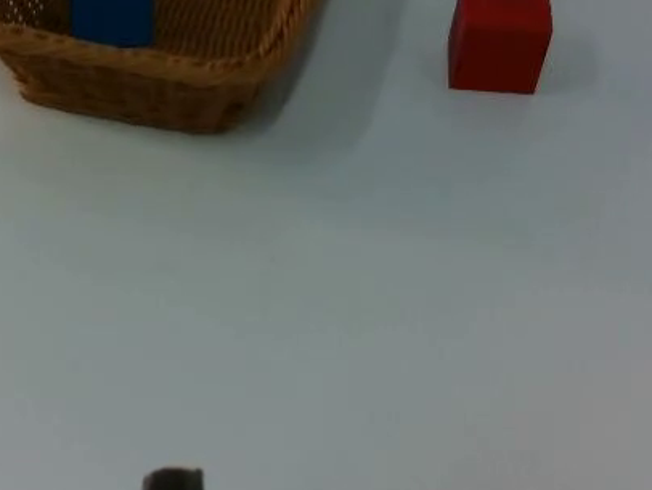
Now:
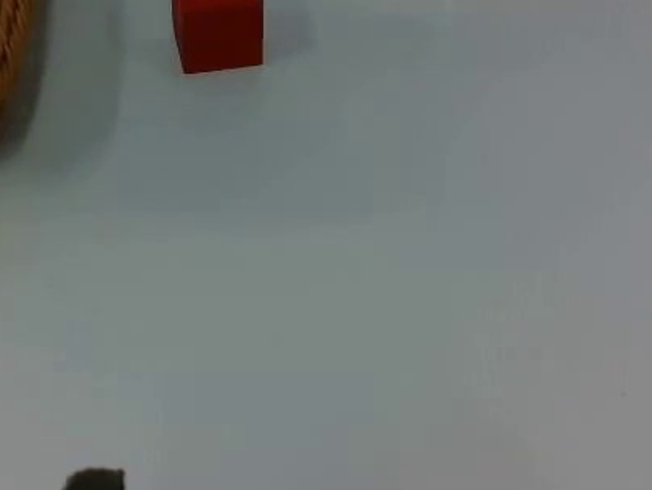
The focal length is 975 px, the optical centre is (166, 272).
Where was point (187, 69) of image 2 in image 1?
[453, 84]
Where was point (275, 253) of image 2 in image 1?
[506, 284]
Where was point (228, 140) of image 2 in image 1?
[481, 162]
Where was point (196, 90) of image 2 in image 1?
[460, 106]
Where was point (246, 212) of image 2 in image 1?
[484, 237]
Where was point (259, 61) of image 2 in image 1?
[531, 90]
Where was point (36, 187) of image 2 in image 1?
[278, 166]
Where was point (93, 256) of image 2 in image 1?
[320, 244]
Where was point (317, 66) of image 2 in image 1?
[592, 108]
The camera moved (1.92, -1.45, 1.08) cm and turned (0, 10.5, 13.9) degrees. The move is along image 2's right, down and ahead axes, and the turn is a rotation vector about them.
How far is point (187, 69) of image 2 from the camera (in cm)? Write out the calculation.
Same point in image 1: (453, 84)
Lens distortion: small
With the camera's turn undone = (453, 84) rotated by (0, -10.5, -13.9) degrees = (217, 50)
Shift in x = 217 - 187 = 30 px
Pixels from centre = 217 - 166 = 51 px
Depth = (focal length * move right - pixels from centre * move ahead) / shift = (975 * 1.92 - 51 * 1.08) / 30 = (1872 - 55.08) / 30 = 1816.92 / 30 = 60.6 cm
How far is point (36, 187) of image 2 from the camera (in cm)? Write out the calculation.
Same point in image 1: (278, 166)
Lens distortion: small
With the camera's turn undone = (278, 166) rotated by (0, -10.5, -13.9) degrees = (72, 164)
Shift in x = 72 - 36 = 36 px
Pixels from centre = 72 - 166 = -94 px
Depth = (focal length * move right - pixels from centre * move ahead) / shift = (975 * 1.92 - (-94) * 1.08) / 36 = (1872 - (-101.52)) / 36 = 1973.52 / 36 = 54.8 cm
